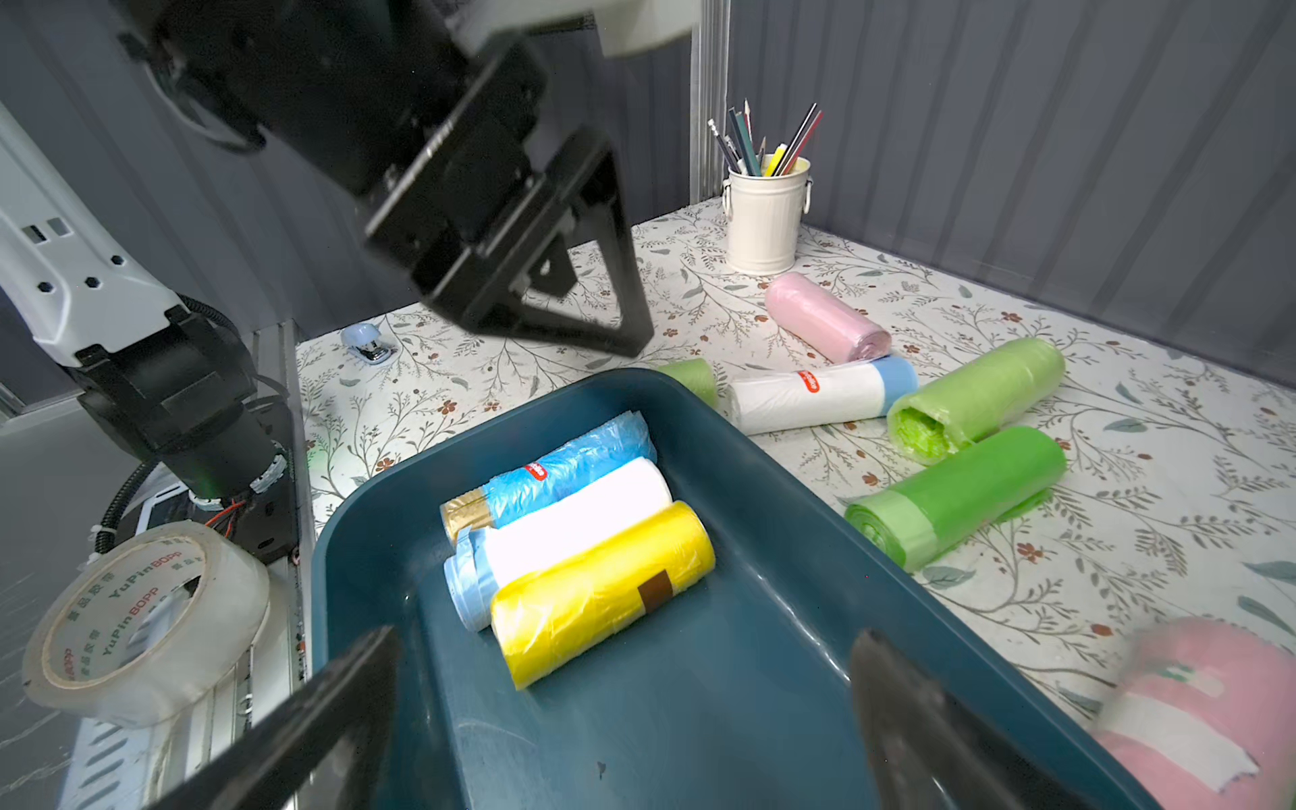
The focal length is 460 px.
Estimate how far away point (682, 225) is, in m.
0.747
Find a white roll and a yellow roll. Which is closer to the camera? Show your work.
White roll: pixel (848, 392), depth ≈ 36.5 cm
Yellow roll: pixel (574, 603), depth ≈ 24.4 cm
Compare the depths: 24.4 < 36.5
Closer: yellow roll
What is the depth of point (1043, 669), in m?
0.244
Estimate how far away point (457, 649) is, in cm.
27.6
